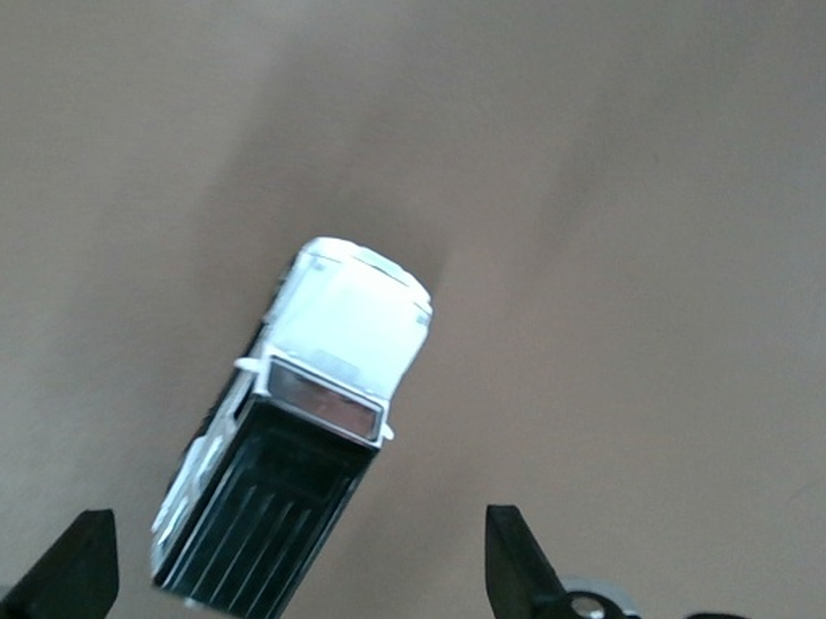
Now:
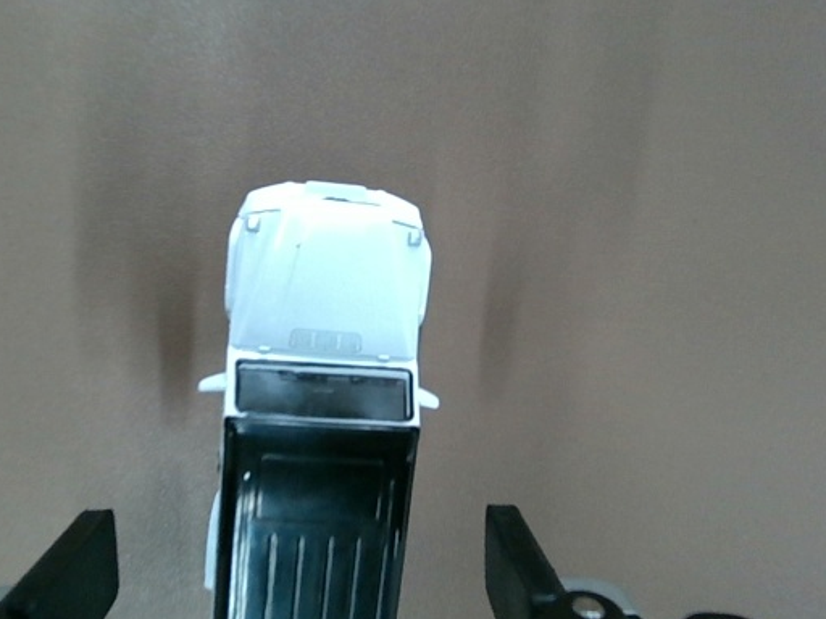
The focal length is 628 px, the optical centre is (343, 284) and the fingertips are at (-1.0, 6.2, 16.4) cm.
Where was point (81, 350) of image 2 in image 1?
[149, 307]
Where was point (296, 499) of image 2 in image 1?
[280, 467]
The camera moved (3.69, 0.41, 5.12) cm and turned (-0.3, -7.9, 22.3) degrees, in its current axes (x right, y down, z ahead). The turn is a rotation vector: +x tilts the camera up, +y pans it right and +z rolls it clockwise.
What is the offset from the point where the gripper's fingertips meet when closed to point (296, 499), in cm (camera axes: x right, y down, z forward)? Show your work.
In image 1: (280, 467)
Lens distortion: small
Corrected for the turn = (280, 467) rotated by (0.3, 7.9, -22.3) degrees = (438, 458)
Shift in x = 438 - 296 = 142 px
Pixels from centre = 438 - 343 = 95 px
Depth = (focal length * move right - pixels from centre * move ahead) / shift = (628 * 3.69 - 95 * 5.12) / 142 = (2317.32 - 486.4) / 142 = 1830.92 / 142 = 12.9 cm
Right of the camera = (x - centre x) * depth / focal length = (296 - 343) * 12.9 / 628 = -1.0 cm
Down from the camera = (y - centre y) * depth / focal length = (499 - 284) * 12.9 / 628 = 4.4 cm
Offset = (right, down, depth) - fingertips = (-1.0, 4.4, 12.9) - (-1.0, 6.2, 16.4) = (0.0, -1.8, -3.5) cm
If I closed now, would that point be between the fingertips? no
